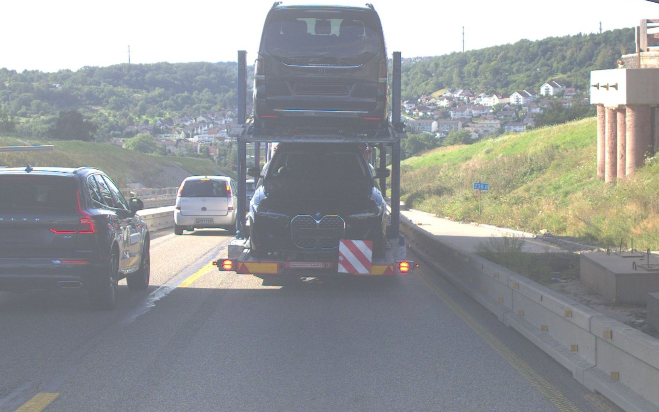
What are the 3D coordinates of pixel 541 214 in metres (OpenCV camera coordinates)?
(6.89, 0.27, 42.85)

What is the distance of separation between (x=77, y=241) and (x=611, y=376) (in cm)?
631

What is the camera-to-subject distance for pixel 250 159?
20.3 metres

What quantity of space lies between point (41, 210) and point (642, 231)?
18.9m

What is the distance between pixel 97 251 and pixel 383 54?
5.33m

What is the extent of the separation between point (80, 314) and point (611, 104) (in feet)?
127

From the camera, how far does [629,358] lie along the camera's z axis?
8.79 m

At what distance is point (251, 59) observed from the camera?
20.2 meters

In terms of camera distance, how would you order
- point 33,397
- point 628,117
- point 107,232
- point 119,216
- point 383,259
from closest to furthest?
point 33,397 → point 107,232 → point 119,216 → point 383,259 → point 628,117

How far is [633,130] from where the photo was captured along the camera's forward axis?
47.0 m

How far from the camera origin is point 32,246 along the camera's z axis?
44.4 feet

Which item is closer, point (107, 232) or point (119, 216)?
point (107, 232)

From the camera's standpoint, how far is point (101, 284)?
13.8 metres

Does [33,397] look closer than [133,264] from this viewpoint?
Yes

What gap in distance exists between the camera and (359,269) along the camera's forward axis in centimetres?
1664

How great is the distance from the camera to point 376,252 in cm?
1663

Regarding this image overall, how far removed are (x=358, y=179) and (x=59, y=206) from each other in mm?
4898

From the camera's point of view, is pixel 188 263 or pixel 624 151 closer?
pixel 188 263

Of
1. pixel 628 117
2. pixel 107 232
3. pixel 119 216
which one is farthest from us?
pixel 628 117

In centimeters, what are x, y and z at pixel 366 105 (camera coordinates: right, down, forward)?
(48, -130, 1723)

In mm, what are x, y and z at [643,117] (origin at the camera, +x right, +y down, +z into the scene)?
(10778, -3030, 45384)

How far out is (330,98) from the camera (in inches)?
682

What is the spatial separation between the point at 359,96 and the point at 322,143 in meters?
0.83
